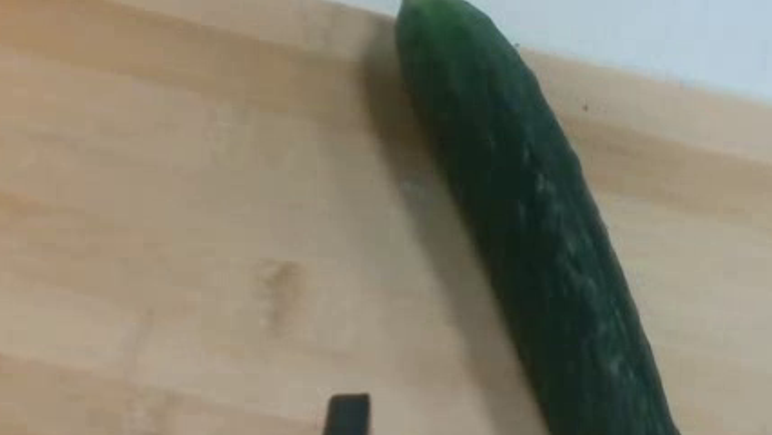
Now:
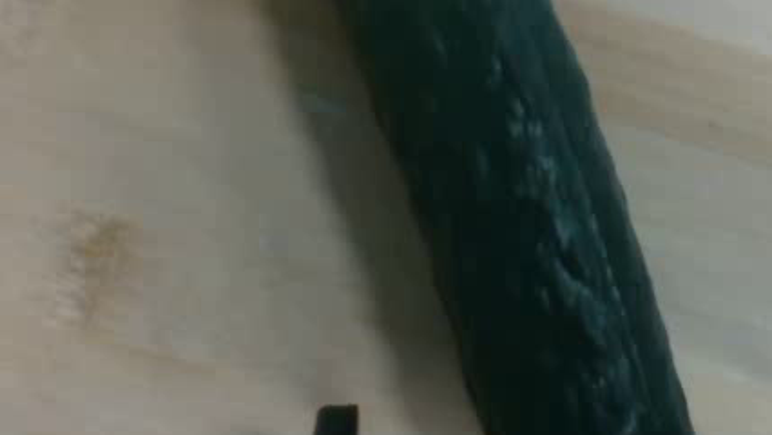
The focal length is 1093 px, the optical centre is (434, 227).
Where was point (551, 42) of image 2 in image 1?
[557, 138]
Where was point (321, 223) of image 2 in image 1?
[416, 260]
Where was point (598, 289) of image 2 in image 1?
[596, 281]
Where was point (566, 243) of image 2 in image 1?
[573, 254]
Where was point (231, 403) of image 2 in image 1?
[366, 375]
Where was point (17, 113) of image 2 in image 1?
[225, 200]
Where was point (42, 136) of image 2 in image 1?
[241, 213]
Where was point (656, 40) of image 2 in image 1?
[620, 138]
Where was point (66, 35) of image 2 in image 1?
[253, 151]
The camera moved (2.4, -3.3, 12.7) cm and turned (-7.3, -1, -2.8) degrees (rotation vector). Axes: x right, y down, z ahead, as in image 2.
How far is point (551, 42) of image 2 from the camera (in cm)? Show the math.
In image 1: (557, 138)
Lens distortion: small
Without the rotation = (557, 138) rotated by (7.3, 1, 2.8) degrees = (587, 2)
Parallax in y = 2 - 42 = -40 px
Pixels from centre = 2 - 227 = -225 px
Depth = (focal length * move down - pixels from centre * move ahead) / parallax = (1093 * (-3.3) - (-225) * 12.7) / (-40) = (-3606.9 - (-2857.5)) / (-40) = -749.4 / (-40) = 18.7 cm
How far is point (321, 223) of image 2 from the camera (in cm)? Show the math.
In image 1: (416, 260)
Lens distortion: small
Without the rotation = (416, 260) rotated by (7.3, 1, 2.8) degrees = (437, 120)
Parallax in x = 437 - 321 = 116 px
Pixels from centre = 437 - 434 = 3 px
Depth = (focal length * move right - pixels from centre * move ahead) / parallax = (1093 * 2.4 - 3 * 12.7) / 116 = (2623.2 - 38.1) / 116 = 2585.1 / 116 = 22.3 cm
